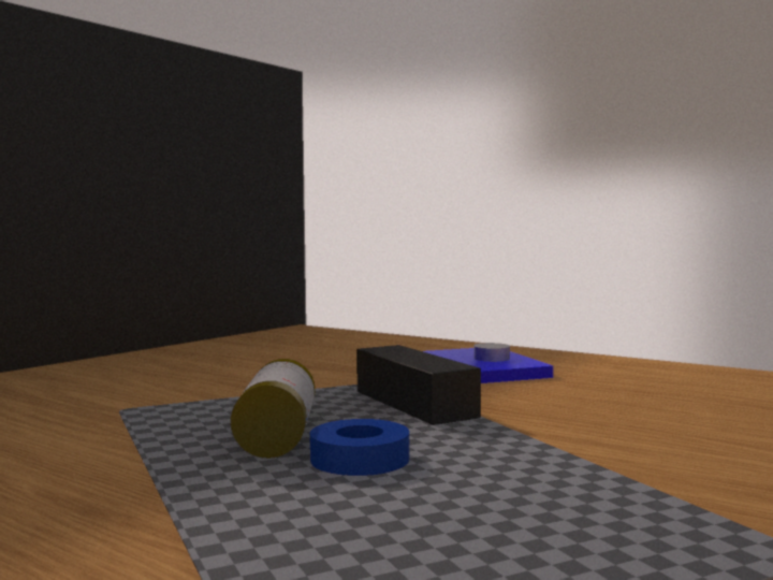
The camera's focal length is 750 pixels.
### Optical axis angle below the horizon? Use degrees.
5°

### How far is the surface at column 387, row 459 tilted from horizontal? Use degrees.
90°

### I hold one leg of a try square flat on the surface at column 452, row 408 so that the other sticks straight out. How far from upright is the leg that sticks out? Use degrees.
90°

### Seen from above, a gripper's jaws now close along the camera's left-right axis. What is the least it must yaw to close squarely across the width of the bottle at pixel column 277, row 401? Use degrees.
2°

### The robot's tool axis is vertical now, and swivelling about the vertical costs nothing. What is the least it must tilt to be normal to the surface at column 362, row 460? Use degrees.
90°

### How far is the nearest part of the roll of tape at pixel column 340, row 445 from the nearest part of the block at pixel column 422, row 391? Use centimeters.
6.6 cm

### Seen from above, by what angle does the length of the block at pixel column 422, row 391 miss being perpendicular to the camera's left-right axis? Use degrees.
28°

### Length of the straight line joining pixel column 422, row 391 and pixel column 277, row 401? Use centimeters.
13.9 cm

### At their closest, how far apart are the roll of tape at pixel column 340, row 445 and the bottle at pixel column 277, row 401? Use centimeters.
0.4 cm

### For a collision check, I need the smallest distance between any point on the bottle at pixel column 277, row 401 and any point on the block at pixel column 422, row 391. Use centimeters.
6.1 cm

